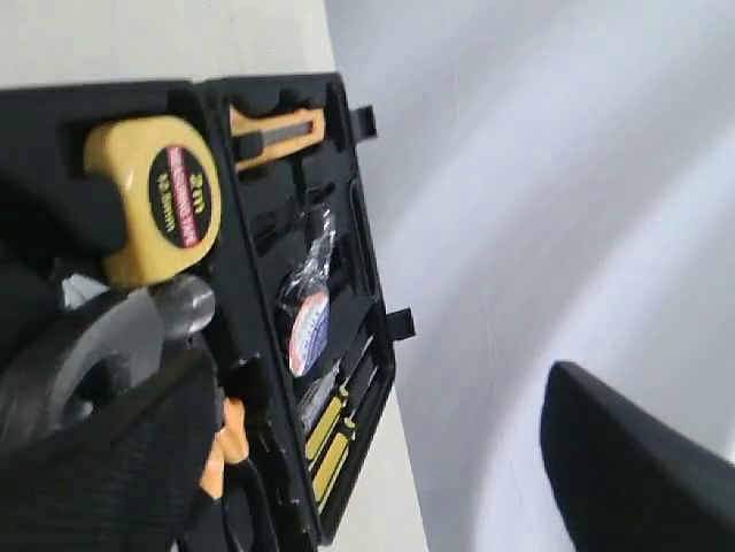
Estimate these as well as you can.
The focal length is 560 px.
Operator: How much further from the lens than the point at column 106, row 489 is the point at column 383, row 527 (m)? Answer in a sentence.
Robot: The camera's distance to the point at column 383, row 527 is greater than its distance to the point at column 106, row 489 by 0.437 m.
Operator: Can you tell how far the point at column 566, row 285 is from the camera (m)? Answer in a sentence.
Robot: The distance from the camera to the point at column 566, row 285 is 0.817 m.
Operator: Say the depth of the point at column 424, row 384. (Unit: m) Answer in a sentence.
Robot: The z-distance from the camera to the point at column 424, row 384 is 0.904 m.
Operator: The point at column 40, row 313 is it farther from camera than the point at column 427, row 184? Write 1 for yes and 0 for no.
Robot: 0
